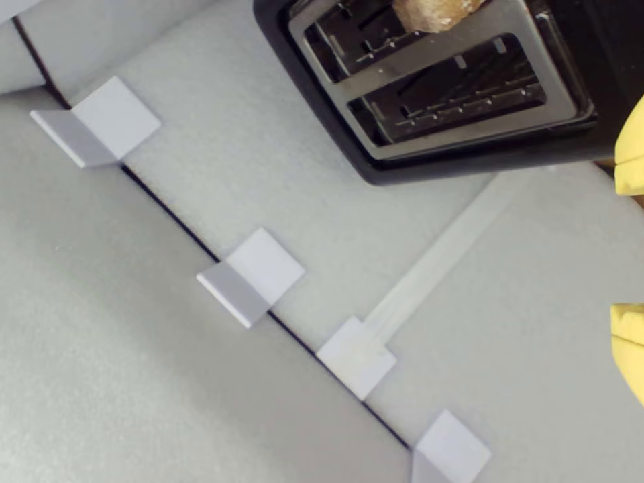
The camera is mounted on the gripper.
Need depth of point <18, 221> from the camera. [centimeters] Point <18, 221> sits about 42.0 cm away.
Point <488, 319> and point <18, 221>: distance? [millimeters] They're about 476 mm apart.
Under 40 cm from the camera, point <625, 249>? No
